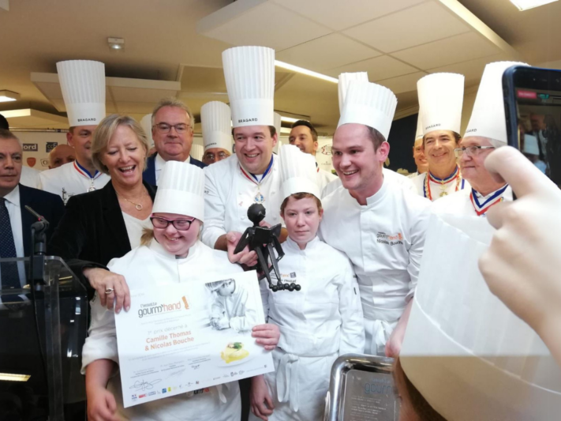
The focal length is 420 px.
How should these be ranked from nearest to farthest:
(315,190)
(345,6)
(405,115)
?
(315,190)
(345,6)
(405,115)

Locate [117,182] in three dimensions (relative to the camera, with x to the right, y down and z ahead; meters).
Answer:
(-0.67, -0.11, 1.70)

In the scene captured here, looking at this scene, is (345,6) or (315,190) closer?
(315,190)

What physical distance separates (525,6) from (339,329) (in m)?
3.11

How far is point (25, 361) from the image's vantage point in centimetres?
98

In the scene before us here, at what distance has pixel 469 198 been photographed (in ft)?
5.99

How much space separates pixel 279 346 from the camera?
64.2 inches

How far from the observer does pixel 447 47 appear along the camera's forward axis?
3945mm

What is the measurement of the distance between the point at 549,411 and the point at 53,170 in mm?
3093

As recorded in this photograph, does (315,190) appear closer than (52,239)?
No

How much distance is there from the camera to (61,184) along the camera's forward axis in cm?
273

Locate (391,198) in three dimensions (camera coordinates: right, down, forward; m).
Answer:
(0.45, -0.05, 1.73)

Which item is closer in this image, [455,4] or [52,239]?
[52,239]

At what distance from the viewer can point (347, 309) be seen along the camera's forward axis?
5.52 feet

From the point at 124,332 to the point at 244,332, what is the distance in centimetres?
35

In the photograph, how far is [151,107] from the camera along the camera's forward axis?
6.15 m

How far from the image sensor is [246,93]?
2.31 m

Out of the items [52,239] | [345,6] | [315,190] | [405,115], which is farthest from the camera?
[405,115]

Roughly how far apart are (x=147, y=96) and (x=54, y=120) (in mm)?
2864

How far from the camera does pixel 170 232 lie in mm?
1429

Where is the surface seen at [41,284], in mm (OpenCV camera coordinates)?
(-561, 174, 967)

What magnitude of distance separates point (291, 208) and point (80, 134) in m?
1.71

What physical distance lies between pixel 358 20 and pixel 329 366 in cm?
289
